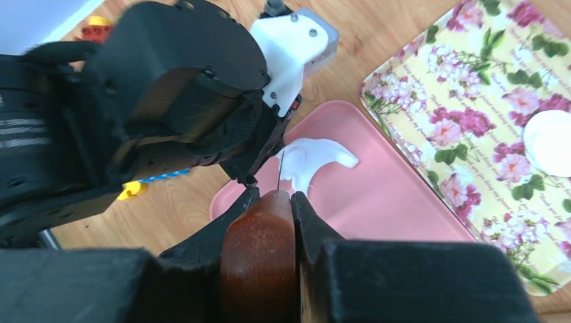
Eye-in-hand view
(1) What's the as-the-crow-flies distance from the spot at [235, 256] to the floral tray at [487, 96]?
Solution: ~37.0 cm
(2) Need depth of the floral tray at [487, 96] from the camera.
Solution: ~34.3 cm
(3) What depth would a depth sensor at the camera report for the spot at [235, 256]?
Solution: ~8.3 cm
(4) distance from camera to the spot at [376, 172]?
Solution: ~35.5 cm
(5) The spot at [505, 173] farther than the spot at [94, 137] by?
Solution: ~17.6 cm
